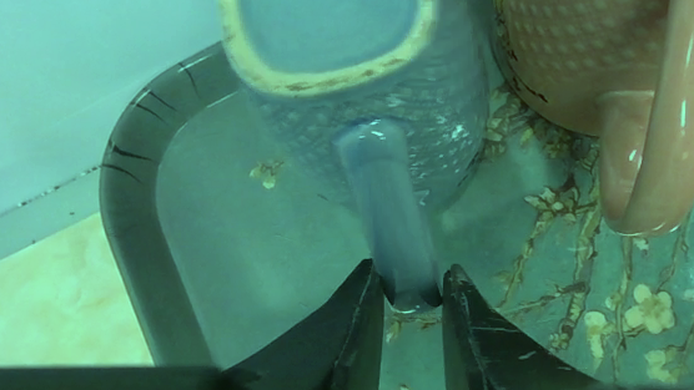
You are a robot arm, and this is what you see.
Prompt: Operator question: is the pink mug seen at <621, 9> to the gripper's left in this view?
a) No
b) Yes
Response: a)

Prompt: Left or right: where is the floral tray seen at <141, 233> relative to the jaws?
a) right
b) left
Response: b)

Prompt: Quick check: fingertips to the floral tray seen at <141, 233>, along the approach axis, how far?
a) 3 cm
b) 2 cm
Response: a)

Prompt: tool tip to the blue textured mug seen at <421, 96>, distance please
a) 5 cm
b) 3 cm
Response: a)

